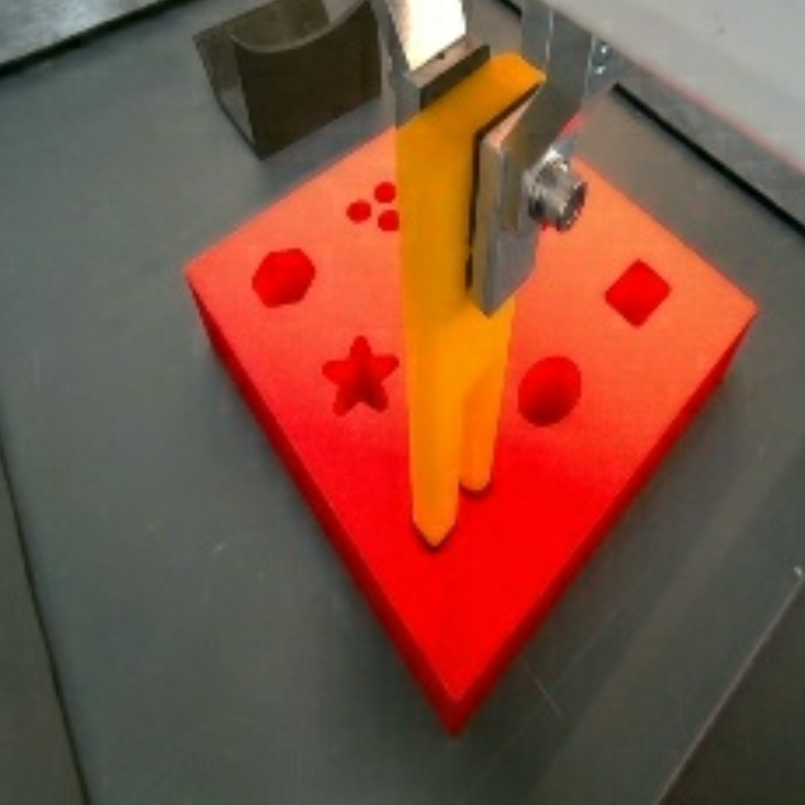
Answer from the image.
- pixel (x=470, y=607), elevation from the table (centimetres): 5
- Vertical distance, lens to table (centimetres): 27
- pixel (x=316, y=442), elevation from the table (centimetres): 5
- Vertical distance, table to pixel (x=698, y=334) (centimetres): 5
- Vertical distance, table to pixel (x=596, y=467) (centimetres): 5
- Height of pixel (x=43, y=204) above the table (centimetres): 0
